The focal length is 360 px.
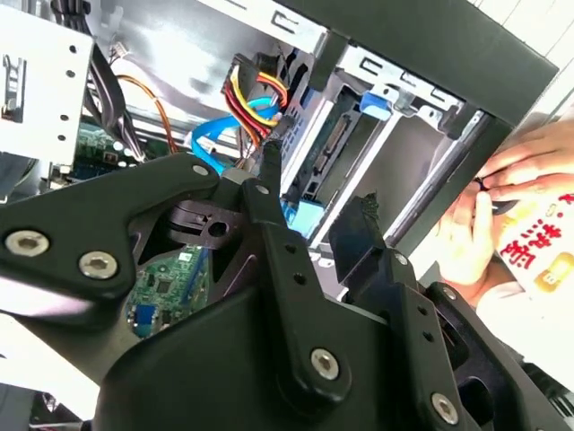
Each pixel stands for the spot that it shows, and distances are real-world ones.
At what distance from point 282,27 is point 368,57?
0.043 meters

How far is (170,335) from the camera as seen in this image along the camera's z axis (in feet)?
0.204

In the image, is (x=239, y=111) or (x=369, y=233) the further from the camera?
(x=239, y=111)

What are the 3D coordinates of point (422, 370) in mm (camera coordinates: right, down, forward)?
(28, 32, 73)

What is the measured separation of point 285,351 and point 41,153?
15.6cm

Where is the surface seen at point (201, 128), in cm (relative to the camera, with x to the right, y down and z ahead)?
(-5.2, -5.2, 21.8)

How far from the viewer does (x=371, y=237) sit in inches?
5.05

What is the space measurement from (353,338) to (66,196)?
6.9 cm

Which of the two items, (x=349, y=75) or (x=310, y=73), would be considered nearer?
(x=310, y=73)

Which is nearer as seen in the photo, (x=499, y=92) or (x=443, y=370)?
(x=443, y=370)

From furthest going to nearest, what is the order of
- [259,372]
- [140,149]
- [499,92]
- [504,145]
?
[504,145] → [140,149] → [499,92] → [259,372]

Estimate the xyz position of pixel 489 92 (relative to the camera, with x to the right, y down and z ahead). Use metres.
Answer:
(0.109, -0.065, 0.189)

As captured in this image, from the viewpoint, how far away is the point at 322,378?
60 millimetres

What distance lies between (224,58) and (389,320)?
0.917 ft

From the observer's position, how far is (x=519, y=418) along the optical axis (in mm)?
79

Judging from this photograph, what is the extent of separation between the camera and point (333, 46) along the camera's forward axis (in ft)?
0.516

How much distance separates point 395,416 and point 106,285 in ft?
0.196

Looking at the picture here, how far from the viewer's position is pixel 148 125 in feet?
1.050

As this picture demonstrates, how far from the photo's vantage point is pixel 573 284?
55.7 cm

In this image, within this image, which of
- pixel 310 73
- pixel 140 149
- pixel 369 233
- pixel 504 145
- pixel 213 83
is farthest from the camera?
pixel 504 145

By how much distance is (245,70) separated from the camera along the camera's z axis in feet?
0.622

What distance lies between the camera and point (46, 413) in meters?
0.312

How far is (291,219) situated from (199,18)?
0.184 m
